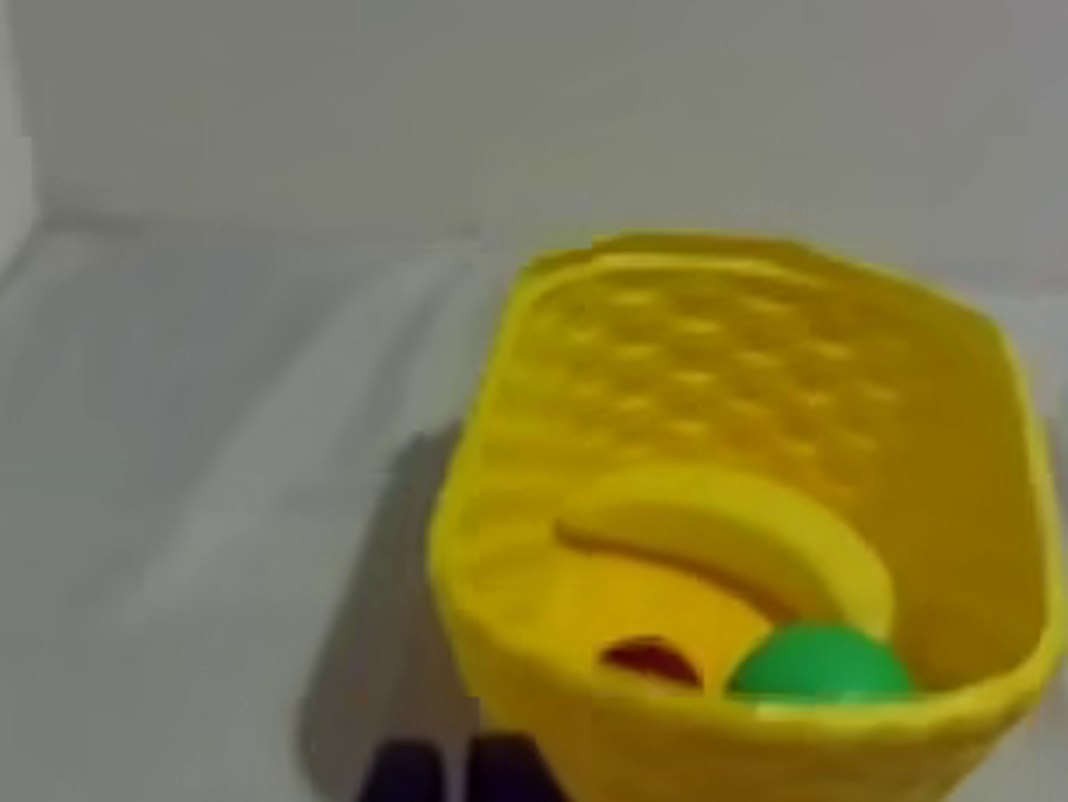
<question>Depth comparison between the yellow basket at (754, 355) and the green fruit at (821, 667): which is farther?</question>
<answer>Probably the yellow basket.</answer>
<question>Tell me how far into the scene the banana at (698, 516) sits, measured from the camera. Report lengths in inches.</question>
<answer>Looks like 20.1 inches.</answer>
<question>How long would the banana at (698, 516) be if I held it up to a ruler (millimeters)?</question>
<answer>around 121 millimeters</answer>
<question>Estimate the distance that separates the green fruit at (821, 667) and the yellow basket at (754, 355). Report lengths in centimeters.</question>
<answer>About 15.4 centimeters apart.</answer>
